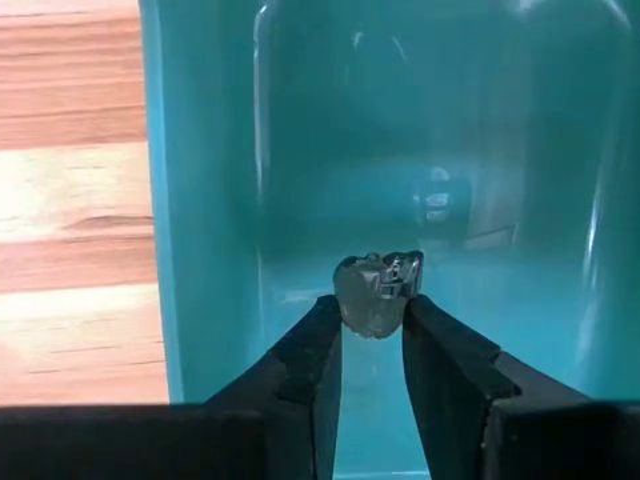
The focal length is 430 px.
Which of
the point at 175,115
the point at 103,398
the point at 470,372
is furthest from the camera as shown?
the point at 103,398

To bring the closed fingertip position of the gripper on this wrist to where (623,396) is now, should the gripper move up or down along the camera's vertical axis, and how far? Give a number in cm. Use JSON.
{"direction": "down", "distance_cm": 3.2}

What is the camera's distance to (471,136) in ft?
0.416

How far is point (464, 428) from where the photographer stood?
2.59 inches

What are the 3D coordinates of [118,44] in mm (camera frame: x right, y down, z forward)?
(-56, -54, 121)

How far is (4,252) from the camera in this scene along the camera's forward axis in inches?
5.28

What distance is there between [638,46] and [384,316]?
104 millimetres

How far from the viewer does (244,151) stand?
124 mm

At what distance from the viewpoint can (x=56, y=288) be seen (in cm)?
13.8

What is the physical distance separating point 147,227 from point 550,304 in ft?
0.433

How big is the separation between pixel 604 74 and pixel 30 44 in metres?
0.162

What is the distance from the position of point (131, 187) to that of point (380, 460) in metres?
0.128

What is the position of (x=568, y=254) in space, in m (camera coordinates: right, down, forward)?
(0.081, 0.004, 0.136)

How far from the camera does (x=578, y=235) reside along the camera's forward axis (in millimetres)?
135

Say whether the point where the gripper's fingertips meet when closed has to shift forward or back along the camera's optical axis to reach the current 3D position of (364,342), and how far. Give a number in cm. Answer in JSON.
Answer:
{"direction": "forward", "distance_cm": 3.5}

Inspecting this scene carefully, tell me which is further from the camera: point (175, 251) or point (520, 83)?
point (520, 83)

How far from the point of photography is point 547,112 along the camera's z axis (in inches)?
4.92

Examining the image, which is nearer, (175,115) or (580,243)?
(175,115)

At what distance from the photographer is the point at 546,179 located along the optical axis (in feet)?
0.427

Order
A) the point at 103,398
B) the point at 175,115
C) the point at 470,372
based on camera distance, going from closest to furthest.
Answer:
1. the point at 470,372
2. the point at 175,115
3. the point at 103,398

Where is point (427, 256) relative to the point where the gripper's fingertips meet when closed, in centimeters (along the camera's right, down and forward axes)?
(2.0, -1.3, 2.8)

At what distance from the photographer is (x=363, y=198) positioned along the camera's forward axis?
0.131m

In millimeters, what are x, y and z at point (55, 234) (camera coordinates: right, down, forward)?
(-80, -2, 133)

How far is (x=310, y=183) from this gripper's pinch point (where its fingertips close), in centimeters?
4.5

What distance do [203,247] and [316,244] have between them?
0.041 m

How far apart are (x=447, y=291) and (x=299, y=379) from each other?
3.48 inches
